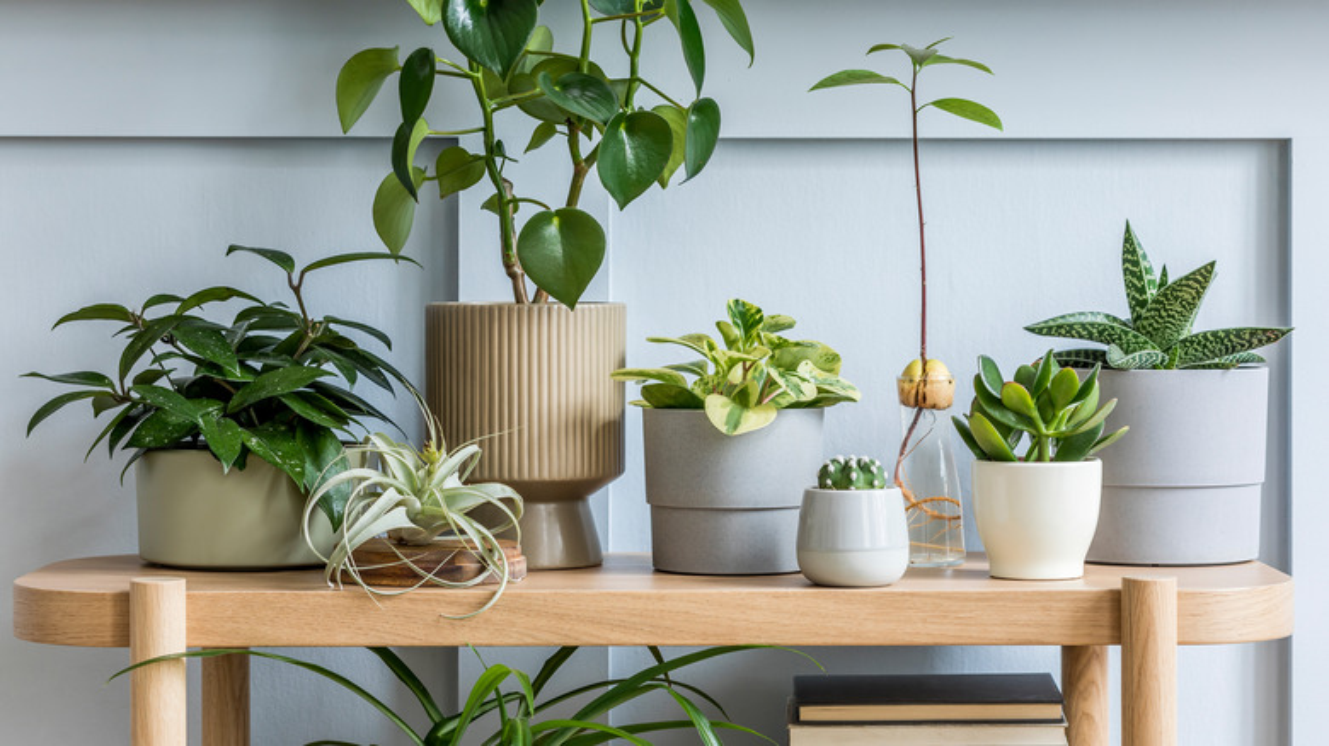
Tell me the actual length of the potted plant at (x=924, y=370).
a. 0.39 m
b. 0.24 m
a.
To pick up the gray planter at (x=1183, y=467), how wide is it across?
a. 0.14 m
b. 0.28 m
a.
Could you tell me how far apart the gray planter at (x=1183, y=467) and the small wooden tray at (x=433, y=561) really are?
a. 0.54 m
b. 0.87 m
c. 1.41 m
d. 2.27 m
a.
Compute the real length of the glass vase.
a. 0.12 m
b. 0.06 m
a.
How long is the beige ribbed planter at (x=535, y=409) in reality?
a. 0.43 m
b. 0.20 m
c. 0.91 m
b.
